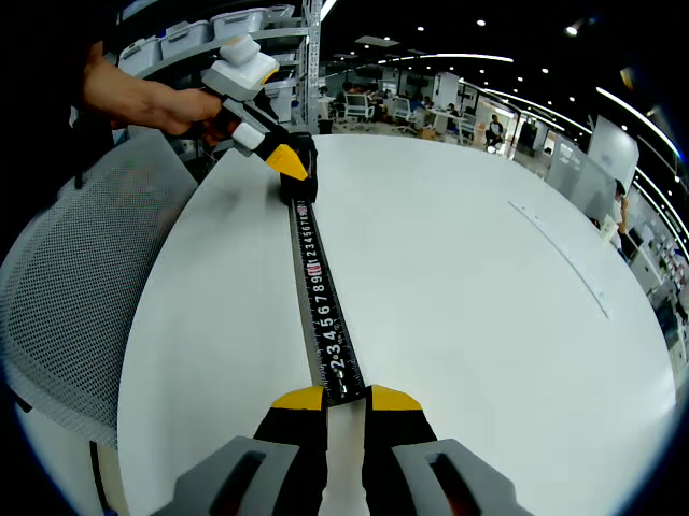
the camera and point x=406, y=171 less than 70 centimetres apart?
Yes
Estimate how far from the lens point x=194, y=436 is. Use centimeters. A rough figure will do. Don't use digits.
Nine centimetres
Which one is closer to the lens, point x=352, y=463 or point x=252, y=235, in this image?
Point x=352, y=463
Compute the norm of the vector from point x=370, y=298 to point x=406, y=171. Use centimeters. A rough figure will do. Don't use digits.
Thirty centimetres
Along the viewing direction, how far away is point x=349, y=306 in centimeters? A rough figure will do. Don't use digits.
Seventeen centimetres
